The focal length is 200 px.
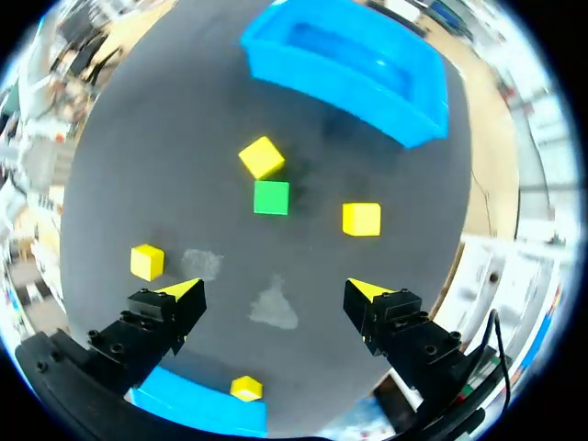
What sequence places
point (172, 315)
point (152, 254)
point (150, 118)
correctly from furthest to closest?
point (150, 118)
point (152, 254)
point (172, 315)

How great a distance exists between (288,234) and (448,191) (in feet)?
0.764

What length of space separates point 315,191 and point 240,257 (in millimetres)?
105

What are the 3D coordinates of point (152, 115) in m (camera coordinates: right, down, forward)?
(-0.175, -0.134, 0.194)

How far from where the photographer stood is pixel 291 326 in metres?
0.202

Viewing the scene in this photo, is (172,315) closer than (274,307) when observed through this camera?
Yes

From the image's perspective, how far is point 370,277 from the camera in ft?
0.656

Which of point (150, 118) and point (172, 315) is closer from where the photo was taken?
point (172, 315)

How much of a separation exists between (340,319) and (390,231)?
0.119 meters

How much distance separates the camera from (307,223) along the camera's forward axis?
198 millimetres

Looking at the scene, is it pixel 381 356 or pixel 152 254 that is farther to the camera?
pixel 381 356

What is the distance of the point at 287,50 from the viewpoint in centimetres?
13.1

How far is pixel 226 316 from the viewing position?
0.659ft

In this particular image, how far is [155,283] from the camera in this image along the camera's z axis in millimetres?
199

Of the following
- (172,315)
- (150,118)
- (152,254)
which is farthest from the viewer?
(150,118)

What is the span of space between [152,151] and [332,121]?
0.220 meters

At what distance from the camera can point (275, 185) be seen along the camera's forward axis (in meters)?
0.166

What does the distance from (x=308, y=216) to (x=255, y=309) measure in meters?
0.120

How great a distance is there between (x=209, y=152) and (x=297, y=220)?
0.122 metres

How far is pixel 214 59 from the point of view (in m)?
0.191

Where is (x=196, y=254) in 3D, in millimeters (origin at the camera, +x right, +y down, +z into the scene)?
(-96, 45, 199)

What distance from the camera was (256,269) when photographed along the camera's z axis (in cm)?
19.9

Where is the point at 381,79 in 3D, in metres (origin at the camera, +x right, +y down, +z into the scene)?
(0.135, -0.184, 0.192)
